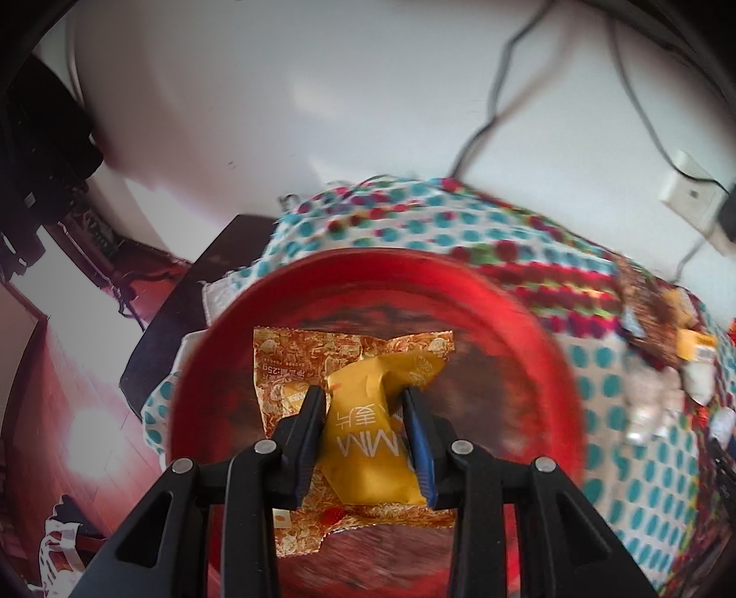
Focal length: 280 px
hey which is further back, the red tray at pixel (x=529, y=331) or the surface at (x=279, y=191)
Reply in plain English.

Checking the red tray at pixel (x=529, y=331) against the surface at (x=279, y=191), the farther from the camera turns out to be the surface at (x=279, y=191).

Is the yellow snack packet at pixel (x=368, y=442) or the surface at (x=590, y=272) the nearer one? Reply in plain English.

In the depth comparison of the yellow snack packet at pixel (x=368, y=442) and the surface at (x=590, y=272), the closer one is the yellow snack packet at pixel (x=368, y=442).

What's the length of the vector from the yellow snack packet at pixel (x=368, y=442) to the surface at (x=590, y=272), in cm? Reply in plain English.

The vector from the yellow snack packet at pixel (x=368, y=442) to the surface at (x=590, y=272) has a length of 34.5 cm.

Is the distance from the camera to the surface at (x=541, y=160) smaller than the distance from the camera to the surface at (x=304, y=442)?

Nope

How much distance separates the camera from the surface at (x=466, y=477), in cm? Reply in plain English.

Measured from the camera, the surface at (x=466, y=477) is 6.2 cm away.

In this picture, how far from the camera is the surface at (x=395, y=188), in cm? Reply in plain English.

The estimated depth of the surface at (x=395, y=188) from the camera is 35.6 cm.

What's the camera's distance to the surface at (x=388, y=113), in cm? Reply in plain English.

The distance from the camera to the surface at (x=388, y=113) comes out to 30.0 cm.

